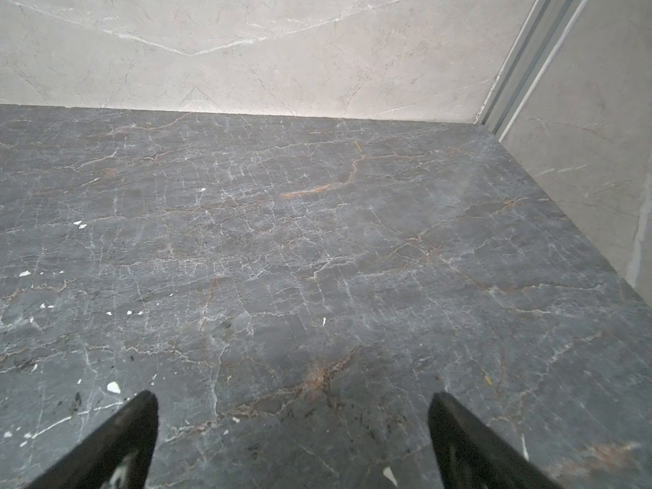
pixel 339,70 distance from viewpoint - 391 millimeters
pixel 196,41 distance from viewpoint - 343 millimeters
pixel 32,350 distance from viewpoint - 157 millimeters
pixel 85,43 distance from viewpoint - 325 millimeters
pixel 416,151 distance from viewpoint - 369 millimeters
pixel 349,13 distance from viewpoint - 350 millimeters
